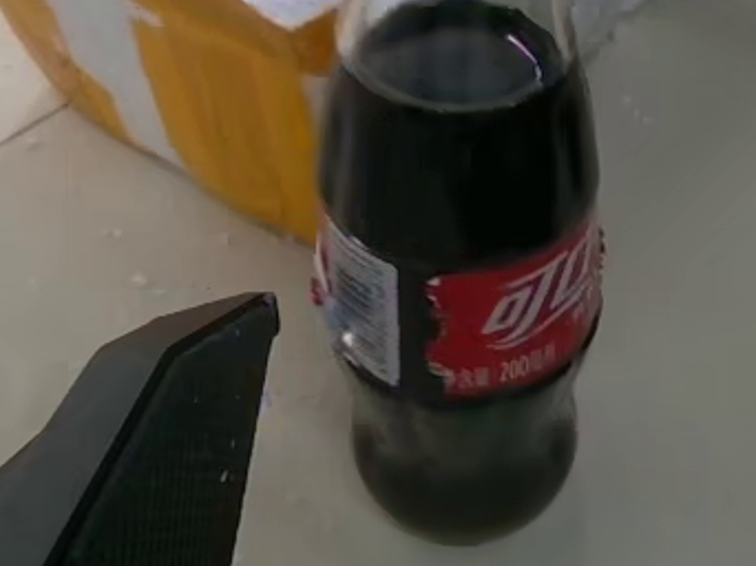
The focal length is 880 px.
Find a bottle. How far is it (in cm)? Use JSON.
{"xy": [460, 171], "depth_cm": 13.9}
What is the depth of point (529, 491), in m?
0.21
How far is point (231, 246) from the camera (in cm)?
27.7
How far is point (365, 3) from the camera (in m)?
0.14
